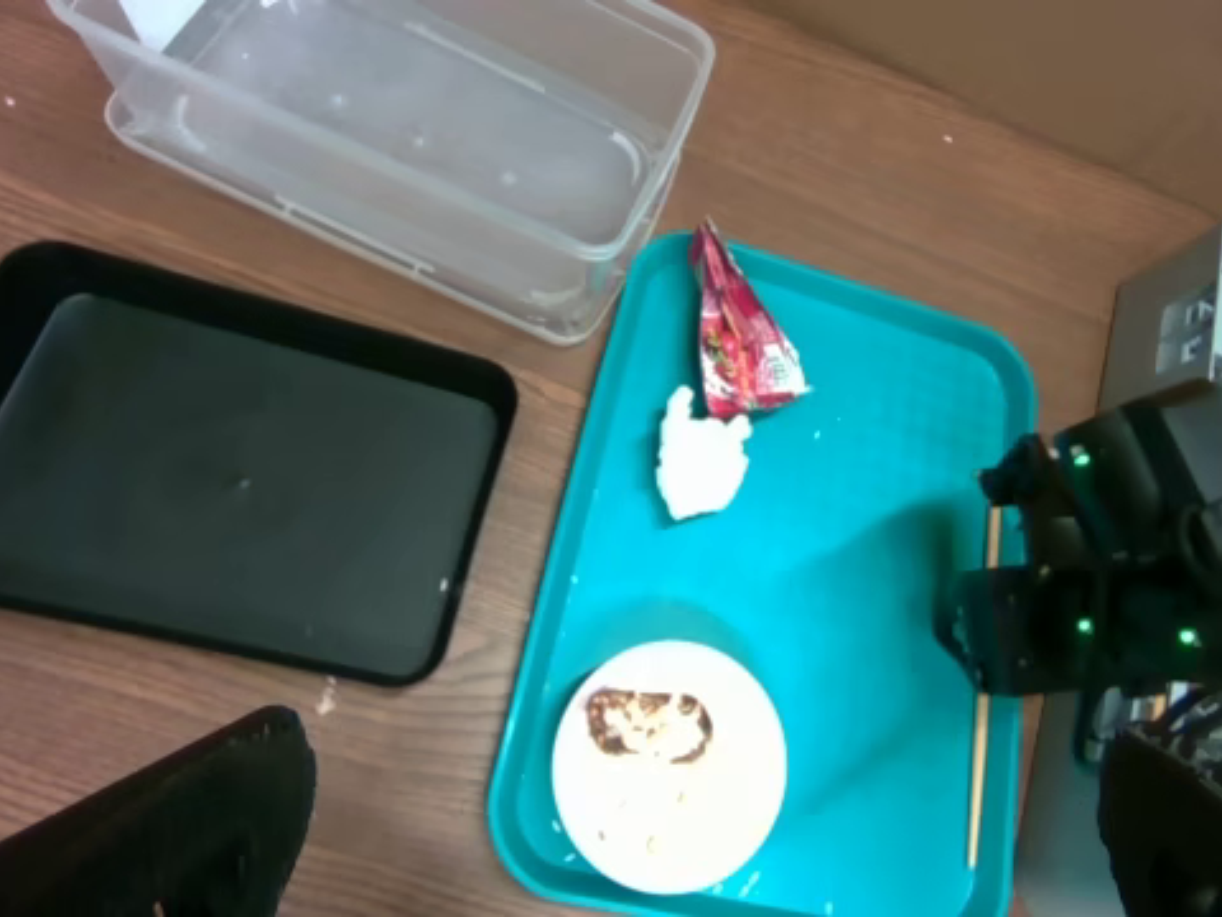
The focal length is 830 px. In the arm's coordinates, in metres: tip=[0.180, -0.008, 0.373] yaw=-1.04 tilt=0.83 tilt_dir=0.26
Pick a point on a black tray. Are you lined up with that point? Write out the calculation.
Black tray: at (194, 459)
Spot straight below the gripper: (504, 751)
Offset right in the picture ≈ -0.178 m
Offset up in the picture ≈ 0.146 m
Picture right, in the arm's axes = (cos(yaw), sin(yaw)) = (cos(-1.04), sin(-1.04)) = (0.506, -0.862)
Picture up, in the arm's axes = (-sin(yaw), cos(yaw)) = (0.862, 0.506)
Move = offset right × picture right + offset up × picture up = -0.178 × (0.506, -0.862) + 0.146 × (0.862, 0.506) = (0.036, 0.227) m
Goal = tip + move = (0.180, -0.008) + (0.036, 0.227) = (0.216, 0.219) m
Length of the move = √(0.036² + 0.227²) = 0.230 m
Lined up (within 0.02 m)? 0.230 ≥ 0.02, so no
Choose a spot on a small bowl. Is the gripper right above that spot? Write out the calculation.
Small bowl: at (665, 818)
Spot straight below the gripper: (504, 751)
Offset right in the picture ≈ 0.085 m
Offset up in the picture ≈ -0.033 m
Picture right, in the arm's axes = (cos(yaw), sin(yaw)) = (cos(-1.04), sin(-1.04)) = (0.506, -0.862)
Picture up, in the arm's axes = (-sin(yaw), cos(yaw)) = (0.862, 0.506)
Move = offset right × picture right + offset up × picture up = 0.085 × (0.506, -0.862) + (-0.033) × (0.862, 0.506) = (0.015, -0.090) m
Goal = tip + move = (0.180, -0.008) + (0.015, -0.090) = (0.195, -0.098) m
Length of the move = √(0.015² + (-0.090)²) = 0.091 m
Lined up (within 0.02 m)? 0.091 ≥ 0.02, so no
